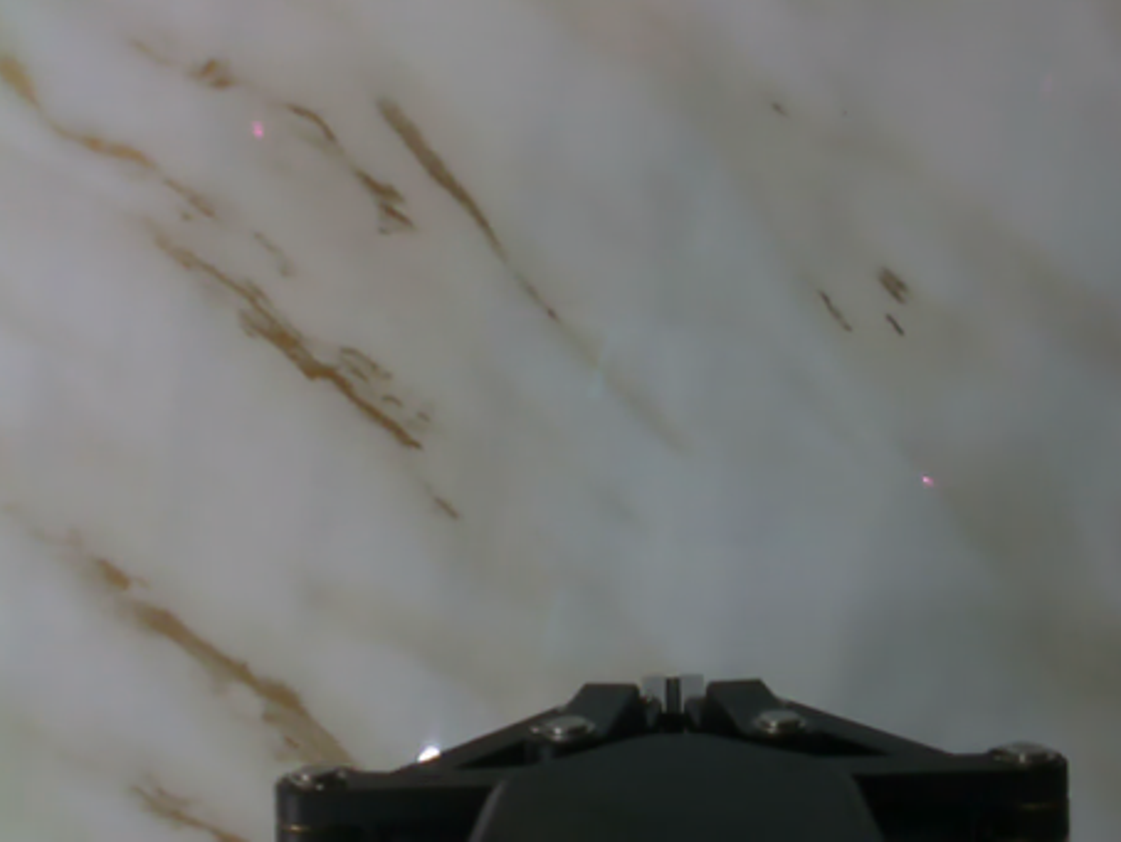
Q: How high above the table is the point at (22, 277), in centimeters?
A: 0.0
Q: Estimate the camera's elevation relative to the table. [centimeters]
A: 29.6
